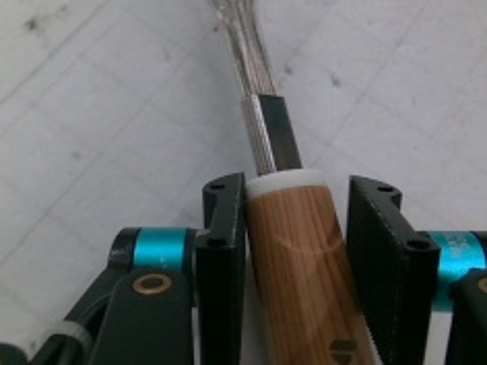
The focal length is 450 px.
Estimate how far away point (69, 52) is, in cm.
12.5
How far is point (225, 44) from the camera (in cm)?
13.1
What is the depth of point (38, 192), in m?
0.11
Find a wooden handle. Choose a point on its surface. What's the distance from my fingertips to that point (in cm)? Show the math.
Where the fingertips would meet: at (294, 217), depth ≈ 11.2 cm
Wooden handle: at (316, 330), depth ≈ 7.8 cm
Ahead = object depth - fingertip depth = 7.8 - 11.2 = -3.4 cm
Right of the fingertips ≈ 0.1 cm
Down from the fingertips ≈ 1.8 cm
Distance = √(ahead² + right² + down²) = √((-3.4)² + 0.1² + 1.8²) = 3.8 cm
